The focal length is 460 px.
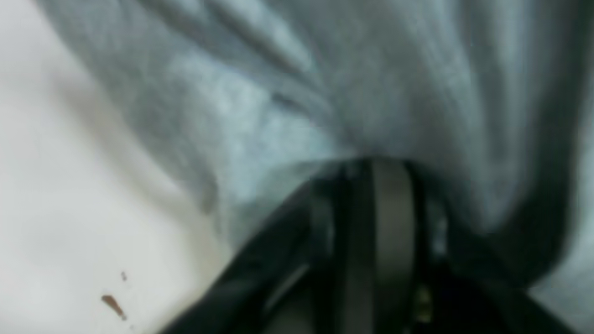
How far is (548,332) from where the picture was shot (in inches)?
2.34

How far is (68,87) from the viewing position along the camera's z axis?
0.496ft

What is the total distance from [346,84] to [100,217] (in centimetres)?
8.9

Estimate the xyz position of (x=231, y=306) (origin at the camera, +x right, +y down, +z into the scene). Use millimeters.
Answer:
(-10, 22, 72)

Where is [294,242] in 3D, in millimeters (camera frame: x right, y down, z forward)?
(0, 15, 88)

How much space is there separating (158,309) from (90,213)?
3.6cm

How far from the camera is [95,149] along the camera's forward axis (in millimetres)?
149

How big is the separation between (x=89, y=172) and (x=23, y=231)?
3.1 cm

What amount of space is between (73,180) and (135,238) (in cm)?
2.6

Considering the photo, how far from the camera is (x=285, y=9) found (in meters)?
0.112

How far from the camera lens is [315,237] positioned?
0.292 ft

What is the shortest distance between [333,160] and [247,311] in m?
0.050

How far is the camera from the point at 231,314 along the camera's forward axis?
0.071 m

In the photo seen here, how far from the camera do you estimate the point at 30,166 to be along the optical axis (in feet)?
0.511

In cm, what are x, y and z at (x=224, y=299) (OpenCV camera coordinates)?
(-1.1, 2.1, 7.4)

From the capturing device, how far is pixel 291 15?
0.112 meters

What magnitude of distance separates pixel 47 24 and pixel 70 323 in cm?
9.1

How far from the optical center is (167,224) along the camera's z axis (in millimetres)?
144
